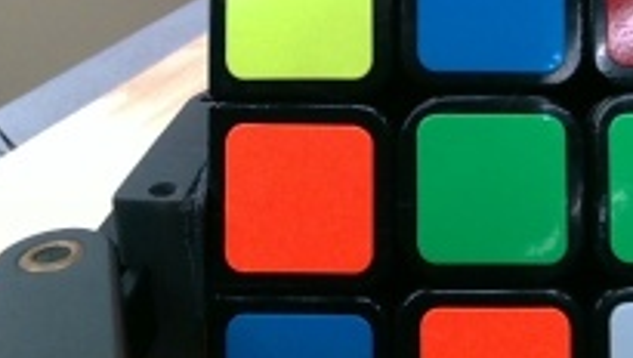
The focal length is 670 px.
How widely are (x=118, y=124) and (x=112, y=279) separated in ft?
1.449

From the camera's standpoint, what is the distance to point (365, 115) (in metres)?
0.071

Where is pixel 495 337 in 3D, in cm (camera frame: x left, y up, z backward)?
(-1.9, -1.7, -7.1)

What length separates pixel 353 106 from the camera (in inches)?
2.80

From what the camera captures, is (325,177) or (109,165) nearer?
(325,177)

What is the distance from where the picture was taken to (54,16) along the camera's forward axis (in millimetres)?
1567

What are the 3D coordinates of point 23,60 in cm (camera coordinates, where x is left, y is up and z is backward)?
(64.9, 26.9, -155.1)

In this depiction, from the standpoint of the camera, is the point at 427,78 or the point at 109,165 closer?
the point at 427,78

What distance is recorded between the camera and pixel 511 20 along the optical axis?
0.067m

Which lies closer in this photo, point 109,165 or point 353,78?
point 353,78

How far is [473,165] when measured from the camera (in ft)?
0.228

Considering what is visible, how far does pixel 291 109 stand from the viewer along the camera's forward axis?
0.072m

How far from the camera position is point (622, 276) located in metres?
0.069

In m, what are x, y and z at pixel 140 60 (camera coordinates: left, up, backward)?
(0.553, 0.382, -2.175)

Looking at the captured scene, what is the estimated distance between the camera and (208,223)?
0.245ft

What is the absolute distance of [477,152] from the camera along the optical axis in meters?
0.069

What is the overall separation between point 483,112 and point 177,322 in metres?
0.040

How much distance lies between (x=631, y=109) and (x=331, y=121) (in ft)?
0.104

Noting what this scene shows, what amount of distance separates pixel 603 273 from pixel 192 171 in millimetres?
47
